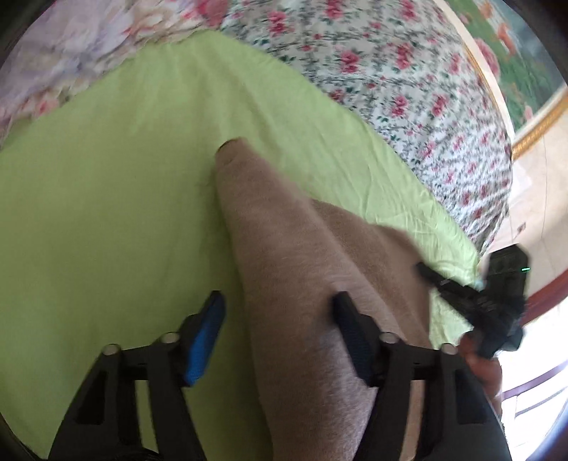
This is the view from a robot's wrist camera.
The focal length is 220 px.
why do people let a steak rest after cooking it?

resting helps the meat hold onto its juices when you cut it.

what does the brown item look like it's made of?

soft fabric

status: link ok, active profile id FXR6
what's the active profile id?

the active profile id is FXR6.

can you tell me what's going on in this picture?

a brown cloth is bunched up on a green sheet next to some floral fabric, with black gripper parts along the bottom and another black gripper at the right.

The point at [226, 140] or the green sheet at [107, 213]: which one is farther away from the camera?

Probably the point at [226, 140].

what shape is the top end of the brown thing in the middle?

a rounded point

